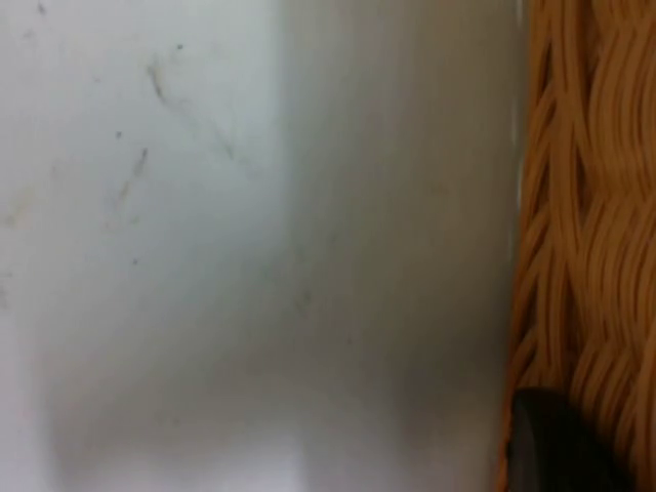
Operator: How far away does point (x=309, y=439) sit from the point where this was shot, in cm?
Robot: 12.7 cm.
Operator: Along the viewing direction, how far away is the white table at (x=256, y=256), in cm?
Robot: 11.6 cm.
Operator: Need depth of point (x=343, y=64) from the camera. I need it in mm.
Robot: 118 mm.
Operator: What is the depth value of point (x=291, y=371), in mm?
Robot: 123 mm.
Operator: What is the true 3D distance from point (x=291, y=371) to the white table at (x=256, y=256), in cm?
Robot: 2.4 cm.
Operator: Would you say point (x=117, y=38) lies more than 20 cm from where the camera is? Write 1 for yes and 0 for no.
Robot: 0
